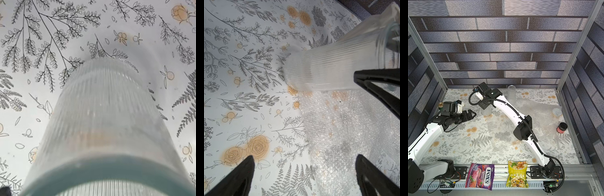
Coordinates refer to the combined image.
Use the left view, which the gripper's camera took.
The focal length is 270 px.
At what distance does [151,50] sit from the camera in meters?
0.286

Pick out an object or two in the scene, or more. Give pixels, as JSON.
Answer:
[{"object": "vase", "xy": [105, 129]}]

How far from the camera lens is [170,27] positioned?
11.30 inches

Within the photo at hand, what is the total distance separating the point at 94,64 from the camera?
27.0cm

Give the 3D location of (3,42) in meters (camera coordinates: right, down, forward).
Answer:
(-0.093, -0.053, 0.268)

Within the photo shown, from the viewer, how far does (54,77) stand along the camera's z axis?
0.900 feet

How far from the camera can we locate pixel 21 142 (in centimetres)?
27.3

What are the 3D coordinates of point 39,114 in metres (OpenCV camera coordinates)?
(-0.056, 0.013, 0.274)

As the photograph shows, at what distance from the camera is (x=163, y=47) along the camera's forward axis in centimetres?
28.7

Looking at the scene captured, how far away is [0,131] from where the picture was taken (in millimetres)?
270

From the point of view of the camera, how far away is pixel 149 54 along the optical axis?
0.285m
